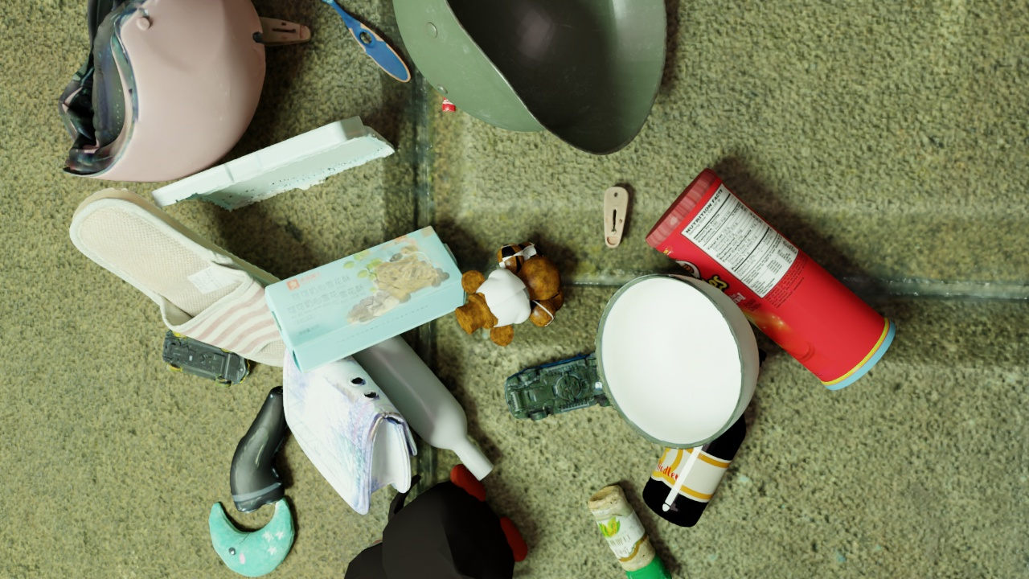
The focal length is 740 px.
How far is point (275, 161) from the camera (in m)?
0.684
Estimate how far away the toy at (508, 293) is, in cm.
69.5
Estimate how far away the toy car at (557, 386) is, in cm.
73.1
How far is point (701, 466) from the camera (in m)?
0.673
